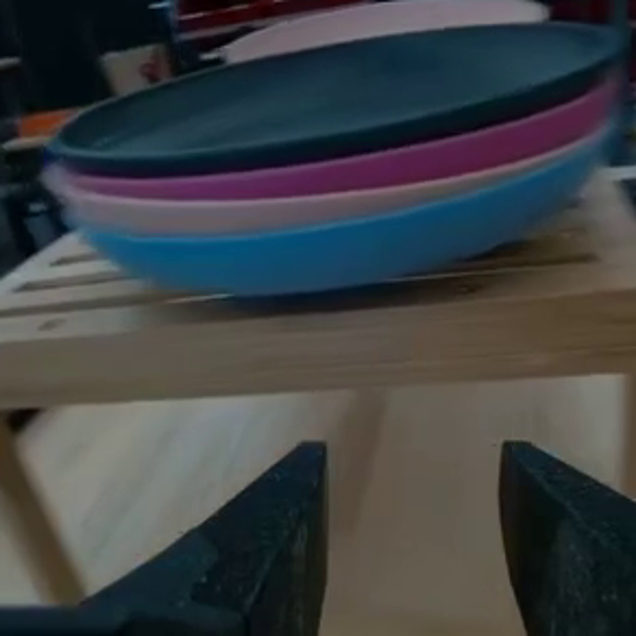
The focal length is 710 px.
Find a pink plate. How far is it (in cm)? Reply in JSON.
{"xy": [510, 142], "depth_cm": 17.7}
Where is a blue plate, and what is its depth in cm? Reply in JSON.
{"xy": [345, 253], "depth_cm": 18.6}
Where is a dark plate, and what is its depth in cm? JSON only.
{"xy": [436, 88], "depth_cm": 28.8}
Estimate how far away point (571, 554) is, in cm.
8.1
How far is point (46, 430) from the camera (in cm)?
50.5
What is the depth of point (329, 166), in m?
0.170
